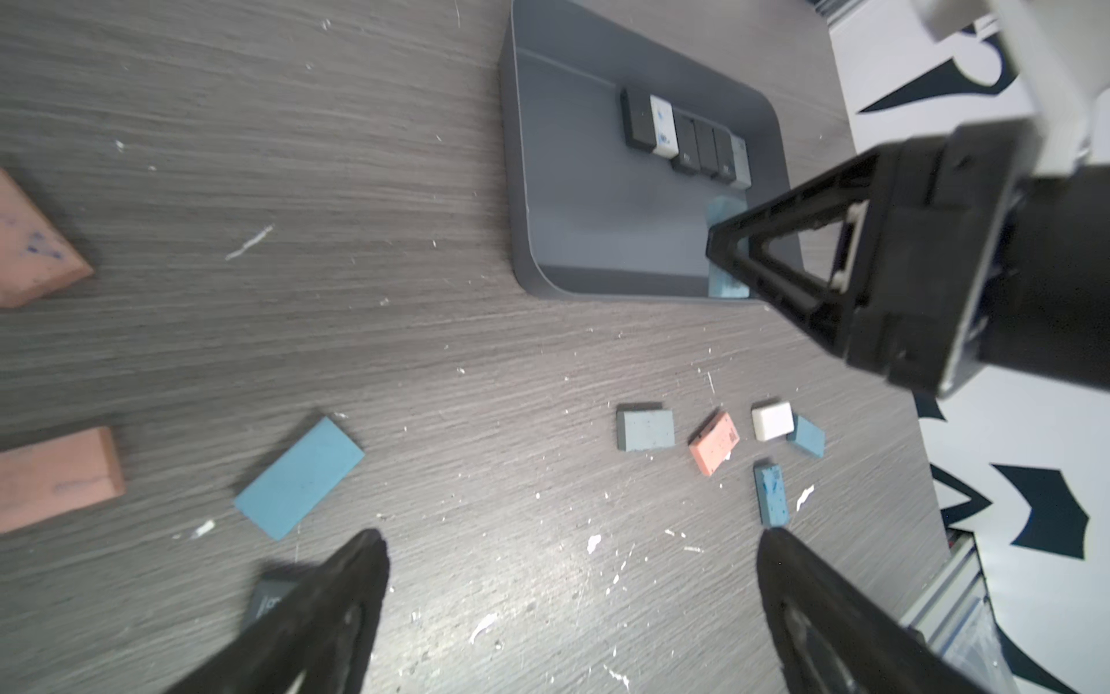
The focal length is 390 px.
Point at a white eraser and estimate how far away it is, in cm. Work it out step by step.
Pixel: (661, 107)
Edges: (663, 99), (665, 158)
Size in pixels = sqrt((665 - 663)**2 + (158 - 99)**2) = 59 px
Physical size ~ 4.9 cm
Distance = focal length * physical size / size in pixels = 390 * 4.9 / 59 = 32.4 cm
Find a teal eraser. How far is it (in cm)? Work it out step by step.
Pixel: (310, 468)
Edges: (278, 458), (320, 500)
Size in pixels = sqrt((320 - 278)**2 + (500 - 458)**2) = 59 px
Physical size ~ 2.5 cm
Distance = focal length * physical size / size in pixels = 390 * 2.5 / 59 = 16.5 cm
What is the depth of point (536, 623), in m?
0.221
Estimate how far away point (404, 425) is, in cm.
20.3
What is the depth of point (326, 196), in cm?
20.2
